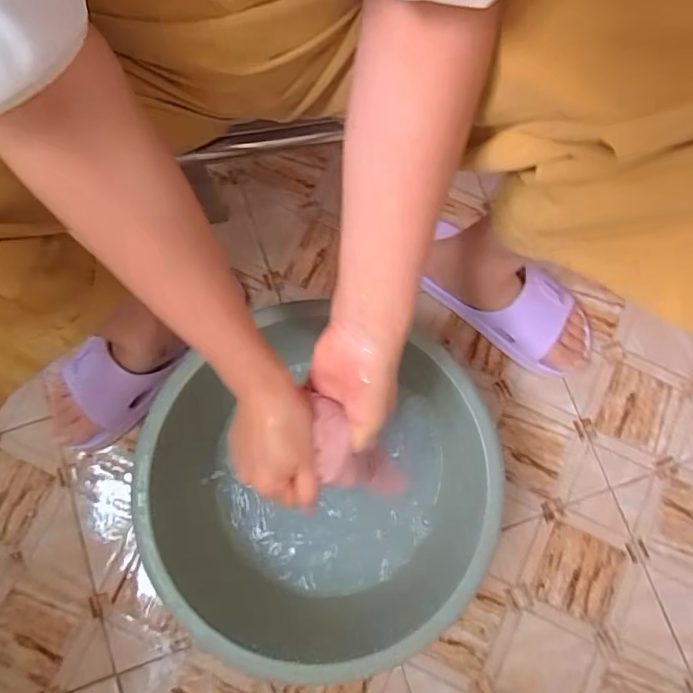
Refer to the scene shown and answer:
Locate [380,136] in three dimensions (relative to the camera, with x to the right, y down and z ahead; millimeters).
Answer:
(22, -132, 322)

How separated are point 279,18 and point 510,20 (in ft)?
0.46

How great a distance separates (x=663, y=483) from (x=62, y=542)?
695mm

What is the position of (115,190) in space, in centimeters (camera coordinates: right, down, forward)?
(-13.6, -9.2, 30.4)

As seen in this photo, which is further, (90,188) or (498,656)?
(498,656)

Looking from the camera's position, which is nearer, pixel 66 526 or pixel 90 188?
pixel 90 188

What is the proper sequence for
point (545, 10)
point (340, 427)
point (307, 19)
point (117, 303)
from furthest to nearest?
point (117, 303), point (340, 427), point (307, 19), point (545, 10)

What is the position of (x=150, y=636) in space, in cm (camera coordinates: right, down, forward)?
(-21.5, 31.9, 55.9)

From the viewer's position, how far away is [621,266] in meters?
0.37

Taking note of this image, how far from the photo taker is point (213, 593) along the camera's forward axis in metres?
0.47

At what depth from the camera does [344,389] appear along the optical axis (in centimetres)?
38.3

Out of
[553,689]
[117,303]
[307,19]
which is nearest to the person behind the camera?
[307,19]

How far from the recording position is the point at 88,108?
28.3cm

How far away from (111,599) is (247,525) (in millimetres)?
175

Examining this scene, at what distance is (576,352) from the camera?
0.60 meters

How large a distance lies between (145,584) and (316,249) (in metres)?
0.44

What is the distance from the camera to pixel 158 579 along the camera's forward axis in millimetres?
458

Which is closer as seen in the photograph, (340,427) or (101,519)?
(340,427)

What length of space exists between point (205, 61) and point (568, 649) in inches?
25.91

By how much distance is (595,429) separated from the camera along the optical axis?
604 mm

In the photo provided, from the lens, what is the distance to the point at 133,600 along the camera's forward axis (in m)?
0.56

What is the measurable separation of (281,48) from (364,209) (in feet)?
0.39

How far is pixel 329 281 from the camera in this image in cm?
64.0
